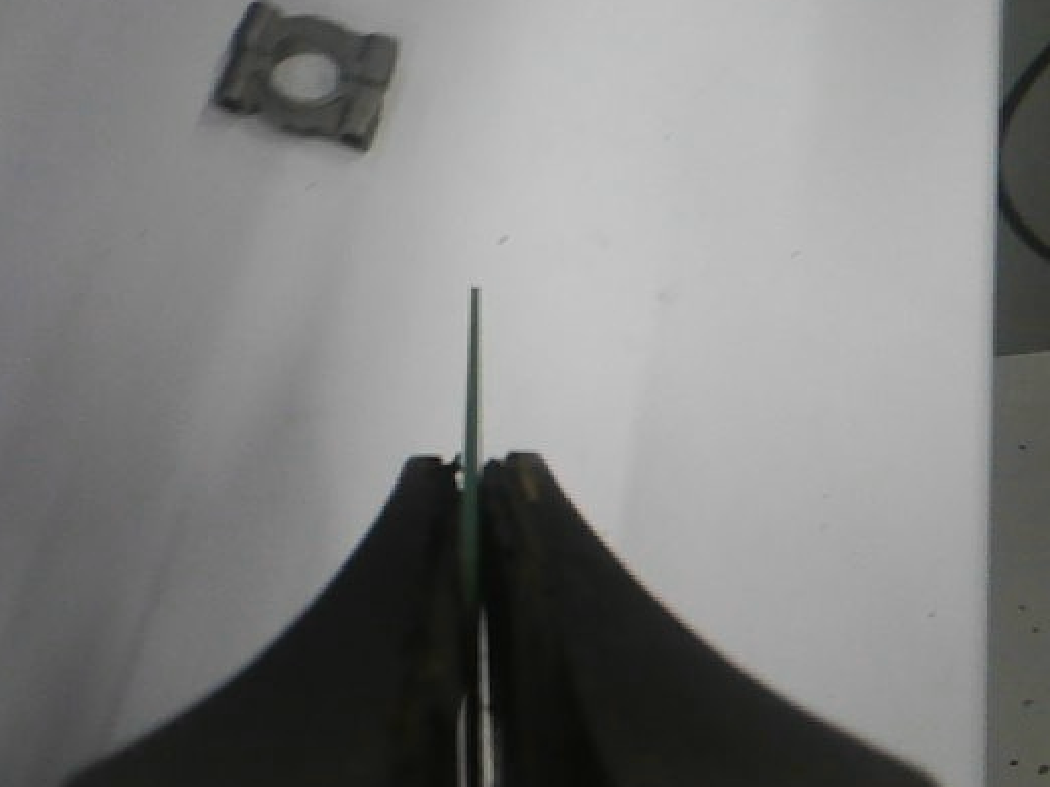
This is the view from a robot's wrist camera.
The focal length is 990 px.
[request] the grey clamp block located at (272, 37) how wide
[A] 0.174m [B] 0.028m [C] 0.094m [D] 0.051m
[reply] D
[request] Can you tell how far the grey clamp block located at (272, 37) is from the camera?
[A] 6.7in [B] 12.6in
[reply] B
